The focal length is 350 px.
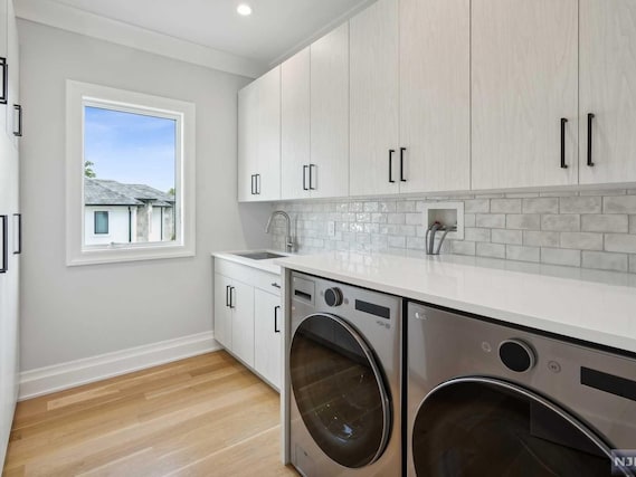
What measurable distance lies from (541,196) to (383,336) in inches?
39.0

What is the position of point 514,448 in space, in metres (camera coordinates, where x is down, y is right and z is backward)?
(0.51, 0.48, -0.86)

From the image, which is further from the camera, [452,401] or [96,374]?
[96,374]

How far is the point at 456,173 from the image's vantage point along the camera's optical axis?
1.51 meters

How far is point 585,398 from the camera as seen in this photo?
73cm

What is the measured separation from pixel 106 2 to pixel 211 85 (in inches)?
35.7

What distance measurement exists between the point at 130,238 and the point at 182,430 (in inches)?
62.3

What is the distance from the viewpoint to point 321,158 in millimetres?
2223

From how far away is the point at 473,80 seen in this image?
1421 mm

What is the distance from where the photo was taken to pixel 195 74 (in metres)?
2.96

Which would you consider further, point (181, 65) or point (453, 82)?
point (181, 65)

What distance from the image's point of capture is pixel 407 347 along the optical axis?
1.12 m

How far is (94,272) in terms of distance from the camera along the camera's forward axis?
2.60 m

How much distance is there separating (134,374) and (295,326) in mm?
1795

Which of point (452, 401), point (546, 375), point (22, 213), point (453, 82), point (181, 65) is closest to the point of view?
point (546, 375)

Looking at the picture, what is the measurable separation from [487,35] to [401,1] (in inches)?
21.4

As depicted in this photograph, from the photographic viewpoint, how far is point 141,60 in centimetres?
271

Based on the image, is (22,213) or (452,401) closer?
(452,401)

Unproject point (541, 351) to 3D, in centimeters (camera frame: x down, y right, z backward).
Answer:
(26, 50, -80)

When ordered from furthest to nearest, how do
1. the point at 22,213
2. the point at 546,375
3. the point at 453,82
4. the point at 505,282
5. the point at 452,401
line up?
1. the point at 22,213
2. the point at 453,82
3. the point at 505,282
4. the point at 452,401
5. the point at 546,375

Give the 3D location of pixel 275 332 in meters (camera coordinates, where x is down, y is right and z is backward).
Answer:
(0.61, -0.28, -2.26)

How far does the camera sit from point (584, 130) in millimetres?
1141

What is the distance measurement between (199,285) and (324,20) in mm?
2343
